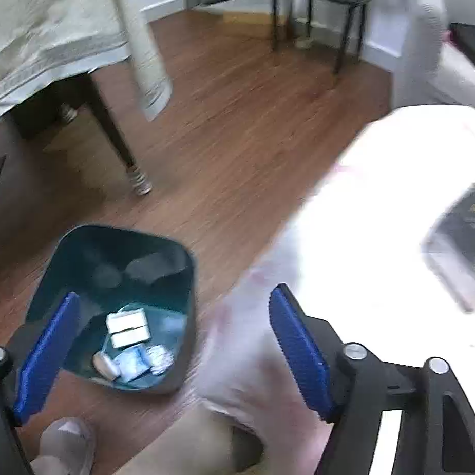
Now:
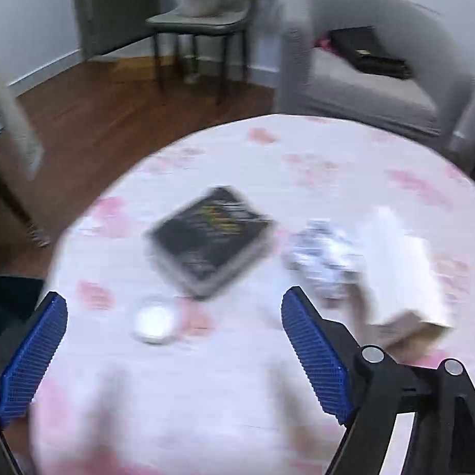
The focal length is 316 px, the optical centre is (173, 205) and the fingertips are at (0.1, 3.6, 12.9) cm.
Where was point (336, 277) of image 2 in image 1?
out of view
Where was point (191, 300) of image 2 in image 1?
[461, 310]
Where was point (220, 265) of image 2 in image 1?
out of view
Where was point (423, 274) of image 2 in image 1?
out of view
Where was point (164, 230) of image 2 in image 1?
[452, 227]
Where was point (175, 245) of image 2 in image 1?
[463, 246]
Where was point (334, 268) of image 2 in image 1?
out of view
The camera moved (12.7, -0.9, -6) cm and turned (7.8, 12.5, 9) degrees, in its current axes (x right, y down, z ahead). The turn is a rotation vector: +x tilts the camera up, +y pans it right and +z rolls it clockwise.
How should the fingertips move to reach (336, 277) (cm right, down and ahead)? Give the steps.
In image 1: out of view, so can't triangulate
Depth by eye: about 16.3 cm
Right of the camera: about 9.5 cm
Down from the camera: about 4.2 cm
Offset = (right, down, depth) - fingertips = (9.5, 4.2, 16.3) - (0.1, 3.6, 12.9) = (9.4, 0.6, 3.4) cm
Between the fingers? no
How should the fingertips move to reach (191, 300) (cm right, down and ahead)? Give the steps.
In image 1: (461, 310)
Lens distortion: too large to triangulate
Depth by eye: about 19.5 cm
Right of the camera: about 1.2 cm
Down from the camera: about 6.0 cm
Offset = (right, down, depth) - fingertips = (1.2, 6.0, 19.5) - (0.1, 3.6, 12.9) = (1.1, 2.4, 6.6) cm
Between the fingers? no
